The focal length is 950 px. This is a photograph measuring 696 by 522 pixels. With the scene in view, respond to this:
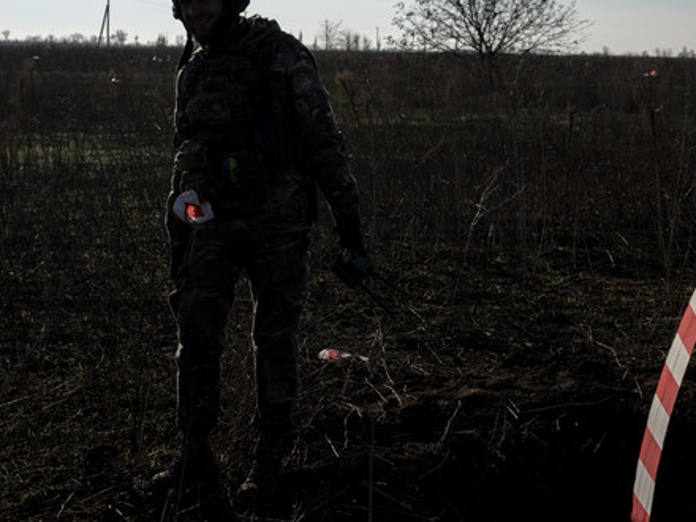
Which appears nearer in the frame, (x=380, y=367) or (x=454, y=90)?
(x=380, y=367)

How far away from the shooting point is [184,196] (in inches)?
128

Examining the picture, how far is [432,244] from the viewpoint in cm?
691

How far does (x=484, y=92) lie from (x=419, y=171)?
30.4 feet

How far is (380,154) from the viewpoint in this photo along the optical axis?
10116mm

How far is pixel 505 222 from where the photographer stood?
740cm

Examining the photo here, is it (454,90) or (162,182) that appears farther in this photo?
(454,90)

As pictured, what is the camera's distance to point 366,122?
12.4 m

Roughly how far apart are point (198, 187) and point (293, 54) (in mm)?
566

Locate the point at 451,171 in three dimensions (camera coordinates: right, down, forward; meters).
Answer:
(1.01, -0.87, 9.16)

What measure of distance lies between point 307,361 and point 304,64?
173 centimetres

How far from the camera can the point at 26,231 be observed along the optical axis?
721 centimetres

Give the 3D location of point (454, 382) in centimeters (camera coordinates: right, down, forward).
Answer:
(49, 56, 437)

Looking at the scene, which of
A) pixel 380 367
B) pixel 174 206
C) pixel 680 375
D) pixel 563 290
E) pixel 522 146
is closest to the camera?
pixel 680 375

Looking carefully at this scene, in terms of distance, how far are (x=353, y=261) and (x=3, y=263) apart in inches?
154

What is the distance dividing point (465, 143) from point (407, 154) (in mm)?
1411

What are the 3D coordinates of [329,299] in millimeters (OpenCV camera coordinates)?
(-103, 229, 5703)

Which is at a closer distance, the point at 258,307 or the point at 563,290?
the point at 258,307

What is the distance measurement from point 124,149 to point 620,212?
5.75 metres

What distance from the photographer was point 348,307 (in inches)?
219

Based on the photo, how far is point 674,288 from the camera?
565cm

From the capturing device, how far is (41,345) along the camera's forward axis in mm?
4803

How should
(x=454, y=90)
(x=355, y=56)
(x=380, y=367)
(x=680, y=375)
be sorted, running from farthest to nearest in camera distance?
1. (x=355, y=56)
2. (x=454, y=90)
3. (x=380, y=367)
4. (x=680, y=375)
